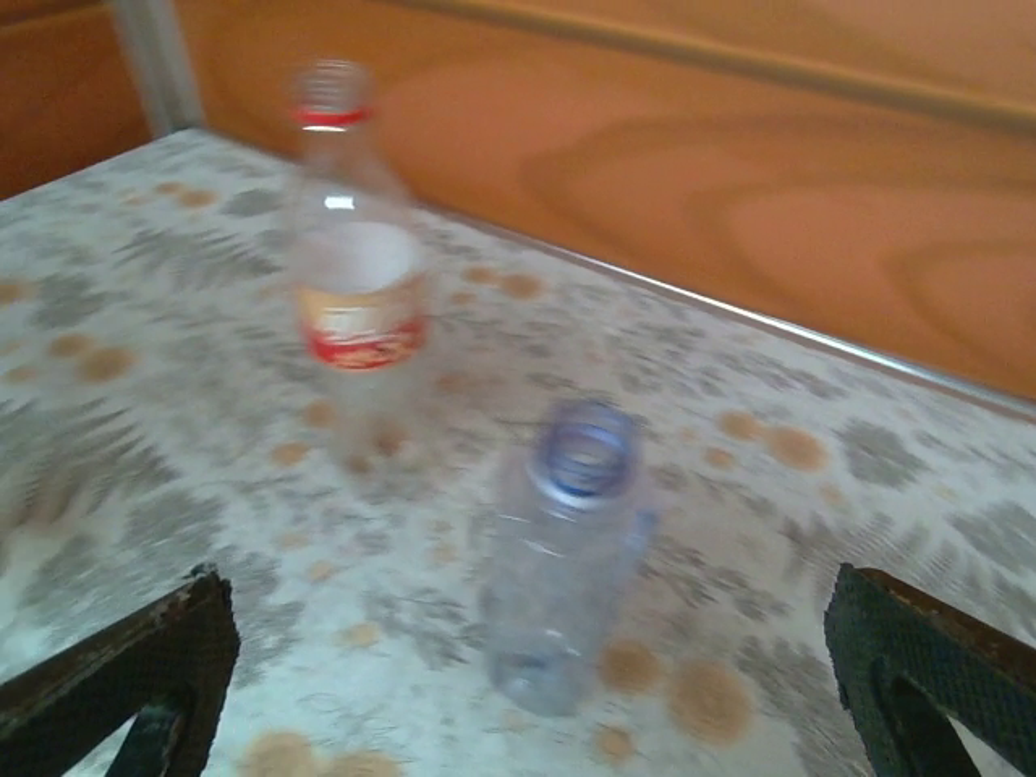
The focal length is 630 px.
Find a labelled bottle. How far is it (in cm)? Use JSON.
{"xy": [358, 263], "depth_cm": 26.8}
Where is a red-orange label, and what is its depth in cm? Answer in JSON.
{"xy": [376, 331], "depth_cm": 28.9}
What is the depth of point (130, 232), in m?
0.594
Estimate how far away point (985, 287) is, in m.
0.476
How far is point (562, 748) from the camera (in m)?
0.294
